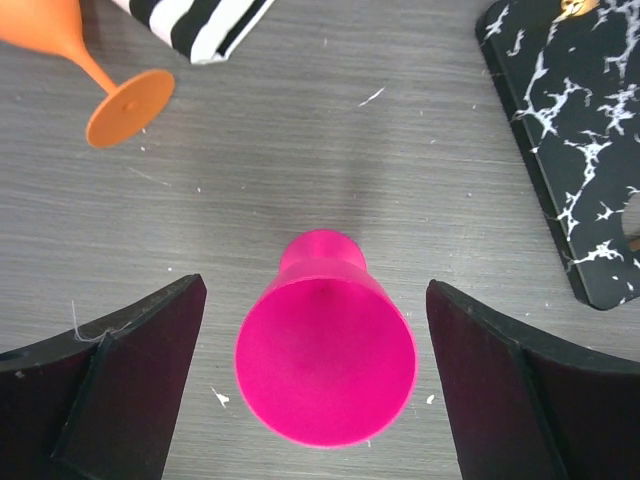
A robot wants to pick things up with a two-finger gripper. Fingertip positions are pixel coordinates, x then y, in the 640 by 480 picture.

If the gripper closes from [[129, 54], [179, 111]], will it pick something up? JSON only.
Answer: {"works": true}

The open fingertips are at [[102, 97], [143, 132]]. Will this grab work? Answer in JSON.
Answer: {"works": true}

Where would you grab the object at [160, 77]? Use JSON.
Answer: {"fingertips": [[102, 88], [147, 134]]}

